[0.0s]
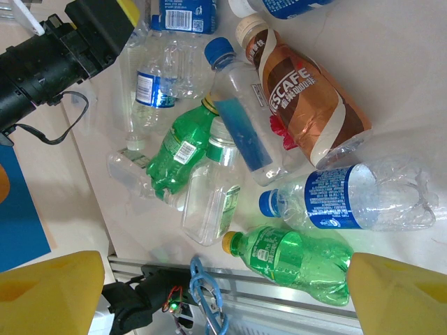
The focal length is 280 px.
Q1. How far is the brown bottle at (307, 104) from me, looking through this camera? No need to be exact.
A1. Approximately 9in

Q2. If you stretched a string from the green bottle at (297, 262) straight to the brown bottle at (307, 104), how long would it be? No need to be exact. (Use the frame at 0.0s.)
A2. Approximately 6in

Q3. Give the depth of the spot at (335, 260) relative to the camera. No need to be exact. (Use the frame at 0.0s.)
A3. Approximately 10in

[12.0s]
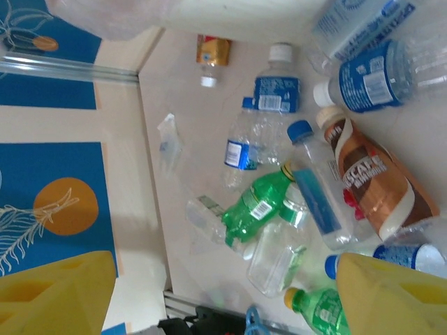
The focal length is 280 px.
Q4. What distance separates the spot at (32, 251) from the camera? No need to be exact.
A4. Approximately 27in

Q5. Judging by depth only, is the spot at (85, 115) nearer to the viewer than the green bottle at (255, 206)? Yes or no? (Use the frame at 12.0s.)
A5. No

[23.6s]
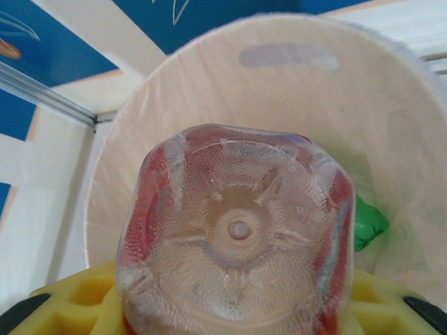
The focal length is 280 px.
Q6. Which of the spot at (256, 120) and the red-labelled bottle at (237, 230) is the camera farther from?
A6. The spot at (256, 120)

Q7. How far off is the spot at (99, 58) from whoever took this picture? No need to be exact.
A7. Approximately 21in

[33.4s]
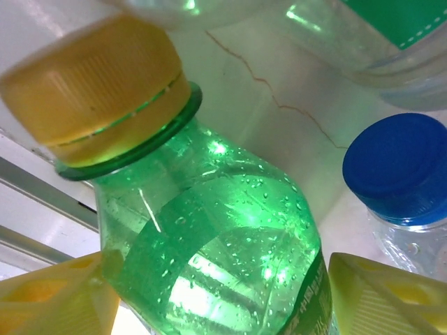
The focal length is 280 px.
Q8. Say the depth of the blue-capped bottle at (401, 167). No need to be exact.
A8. Approximately 3in

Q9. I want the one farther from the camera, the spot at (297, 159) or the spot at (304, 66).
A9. The spot at (297, 159)

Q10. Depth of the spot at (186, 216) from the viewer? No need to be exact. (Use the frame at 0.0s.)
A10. Approximately 14in

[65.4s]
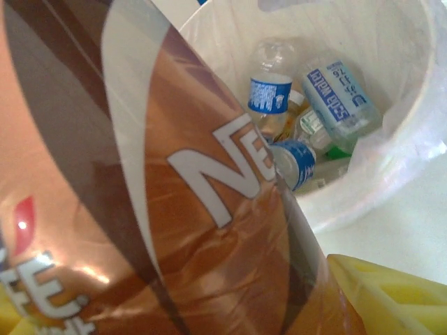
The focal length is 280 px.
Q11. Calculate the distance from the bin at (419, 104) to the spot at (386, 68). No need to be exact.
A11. Approximately 6in

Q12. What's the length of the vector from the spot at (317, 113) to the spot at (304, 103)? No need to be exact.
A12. Approximately 3in

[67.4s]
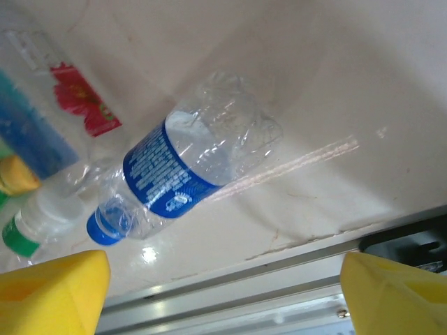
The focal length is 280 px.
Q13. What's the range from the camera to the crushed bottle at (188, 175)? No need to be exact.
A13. Approximately 6in

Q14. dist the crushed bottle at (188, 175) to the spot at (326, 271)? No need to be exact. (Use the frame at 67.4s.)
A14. Approximately 6in

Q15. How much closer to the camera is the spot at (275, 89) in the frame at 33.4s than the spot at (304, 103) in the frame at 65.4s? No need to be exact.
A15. 13in

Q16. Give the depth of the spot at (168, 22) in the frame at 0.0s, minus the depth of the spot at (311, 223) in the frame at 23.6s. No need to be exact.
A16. 9in

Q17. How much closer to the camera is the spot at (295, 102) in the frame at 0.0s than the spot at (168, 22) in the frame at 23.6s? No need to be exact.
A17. 8in

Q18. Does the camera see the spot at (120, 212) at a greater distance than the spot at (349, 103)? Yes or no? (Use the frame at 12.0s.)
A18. Yes

